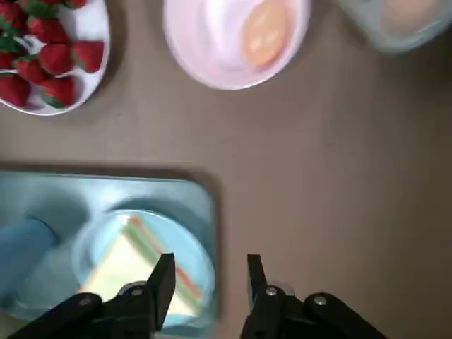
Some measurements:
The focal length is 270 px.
### find the forward offset of the blue cup at (x=27, y=239) from the fingertips along the tool axis
Use a full sentence.
Along the tool axis, the blue cup at (x=27, y=239) sits beyond the tool tip by 183 mm.

### How far do the fingertips need to slide left or right to match up with the blue cup at (x=27, y=239)? Use a full sentence.
The sideways correction needed to align the end effector with the blue cup at (x=27, y=239) is 246 mm left.

